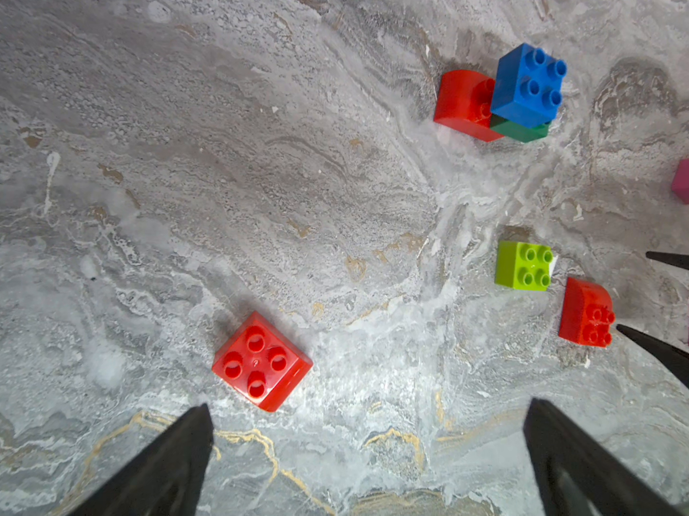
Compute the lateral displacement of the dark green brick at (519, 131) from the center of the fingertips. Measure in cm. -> right: 9.7 centimetres
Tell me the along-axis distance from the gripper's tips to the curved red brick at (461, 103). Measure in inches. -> 6.2 inches
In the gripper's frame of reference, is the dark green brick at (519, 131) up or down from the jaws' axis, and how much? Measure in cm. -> up: 4.7 centimetres
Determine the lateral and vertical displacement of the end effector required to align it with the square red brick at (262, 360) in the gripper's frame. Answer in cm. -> left: 5.6 centimetres and down: 4.6 centimetres
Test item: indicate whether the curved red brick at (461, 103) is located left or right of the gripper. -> right
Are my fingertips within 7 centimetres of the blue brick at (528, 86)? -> no
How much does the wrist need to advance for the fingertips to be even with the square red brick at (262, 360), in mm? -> 62 millimetres
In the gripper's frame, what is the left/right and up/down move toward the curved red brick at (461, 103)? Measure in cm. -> right: 6.0 centimetres and up: 6.2 centimetres
